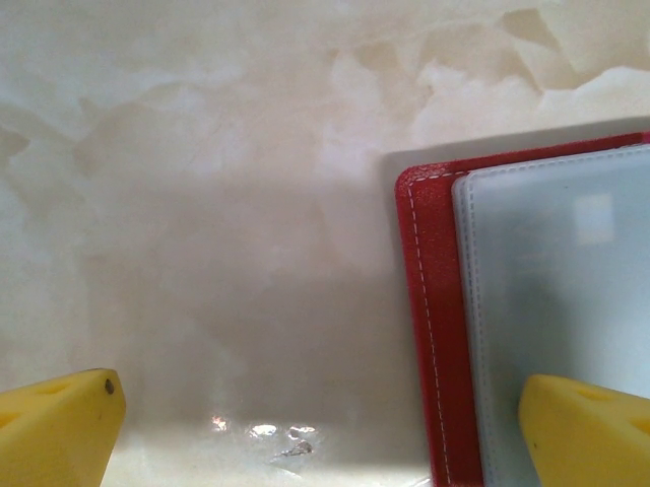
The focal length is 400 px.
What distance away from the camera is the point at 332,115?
99 mm

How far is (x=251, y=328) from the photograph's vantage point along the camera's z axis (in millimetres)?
103

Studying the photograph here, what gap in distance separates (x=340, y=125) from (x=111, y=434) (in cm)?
9.0

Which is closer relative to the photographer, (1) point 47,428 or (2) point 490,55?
(1) point 47,428

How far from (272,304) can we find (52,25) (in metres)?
0.089

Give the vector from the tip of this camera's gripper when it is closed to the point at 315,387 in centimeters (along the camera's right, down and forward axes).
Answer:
(-0.2, 0.2, 1.0)

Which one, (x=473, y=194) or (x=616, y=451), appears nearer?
(x=616, y=451)

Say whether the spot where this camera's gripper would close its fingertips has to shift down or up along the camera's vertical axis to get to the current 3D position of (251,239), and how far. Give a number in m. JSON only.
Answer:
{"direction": "up", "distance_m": 0.036}

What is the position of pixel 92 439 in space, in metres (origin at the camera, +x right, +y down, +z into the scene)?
(-0.047, 0.040, 0.083)

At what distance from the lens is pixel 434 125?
0.098 metres

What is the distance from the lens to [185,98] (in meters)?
0.099

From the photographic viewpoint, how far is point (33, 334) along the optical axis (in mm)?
104

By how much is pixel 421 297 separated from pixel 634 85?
7.3 cm

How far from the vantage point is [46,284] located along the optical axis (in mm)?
103

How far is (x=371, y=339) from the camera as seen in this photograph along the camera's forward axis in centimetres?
10.2

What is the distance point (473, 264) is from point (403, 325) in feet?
0.076

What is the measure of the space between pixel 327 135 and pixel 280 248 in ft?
0.100

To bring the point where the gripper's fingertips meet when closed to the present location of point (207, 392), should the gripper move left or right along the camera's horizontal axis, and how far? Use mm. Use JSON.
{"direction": "left", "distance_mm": 30}

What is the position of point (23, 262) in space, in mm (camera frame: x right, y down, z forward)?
(-77, 4, 103)

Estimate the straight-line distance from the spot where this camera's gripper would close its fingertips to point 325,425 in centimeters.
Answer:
1.6

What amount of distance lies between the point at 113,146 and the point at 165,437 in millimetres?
77

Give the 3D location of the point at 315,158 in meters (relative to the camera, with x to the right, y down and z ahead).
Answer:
(-0.001, -0.022, 0.099)

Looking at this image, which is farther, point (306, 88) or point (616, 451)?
point (306, 88)

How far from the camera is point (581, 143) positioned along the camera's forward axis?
9.7cm

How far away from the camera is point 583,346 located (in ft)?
0.313
